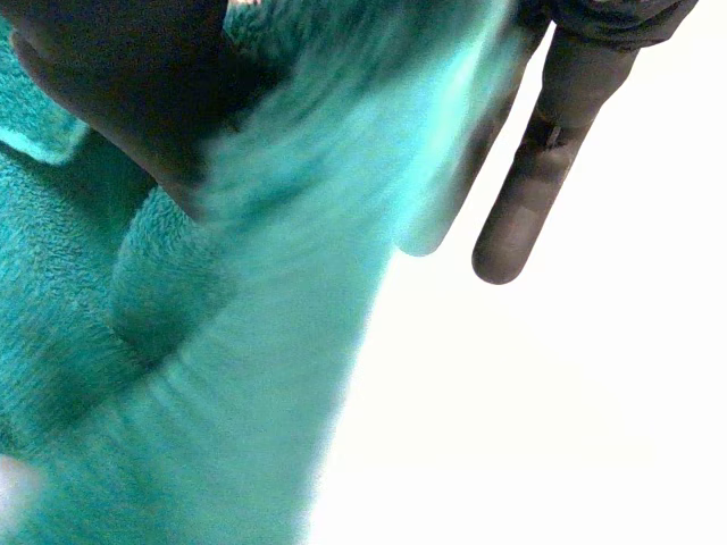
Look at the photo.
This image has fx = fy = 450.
What's the camera's distance to the spot at 592,215? Around 562 mm
Measure how far the spot at 592,215 and the spot at 445,276 are from each other. Around 208 mm
How far do you reckon the spot at 541,362 is from the spot at 644,174? Around 267 mm
Distance of the spot at 578,329 from the lens? Around 571 mm
Less than 300 mm between the lens and the spot at 445,276? Answer yes or no. No
Distance, the spot at 702,64 to the spot at 578,329? Around 335 mm
From the camera, how far is the spot at 644,174? Around 532 mm
